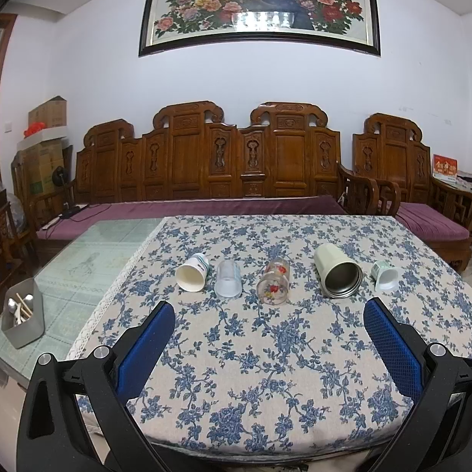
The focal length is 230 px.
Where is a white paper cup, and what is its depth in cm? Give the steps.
Position in the image: (190, 274)
Edge pixels: (185, 262), (204, 286)
Span in the image = sqrt((204 - 185)^2 + (286 - 262)^2) = 31 px
True span ≈ 6.7 cm
Distance from the camera = focal length * true span / span in the image = 230 * 6.7 / 31 = 49.7 cm
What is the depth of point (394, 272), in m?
0.50
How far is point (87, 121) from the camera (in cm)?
134.6
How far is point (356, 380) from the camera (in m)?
0.30
